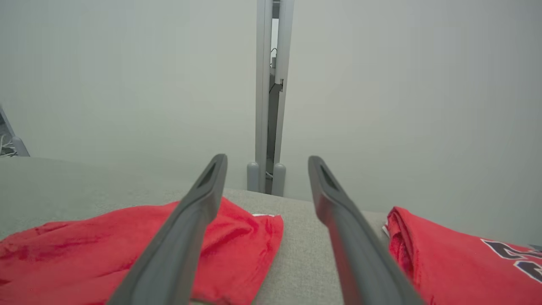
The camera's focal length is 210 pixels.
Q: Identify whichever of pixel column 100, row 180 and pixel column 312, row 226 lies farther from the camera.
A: pixel column 100, row 180
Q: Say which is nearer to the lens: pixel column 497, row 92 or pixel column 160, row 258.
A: pixel column 160, row 258
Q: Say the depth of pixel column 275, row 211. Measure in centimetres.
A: about 31.6 cm
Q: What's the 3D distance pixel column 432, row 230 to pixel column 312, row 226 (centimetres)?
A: about 14.9 cm
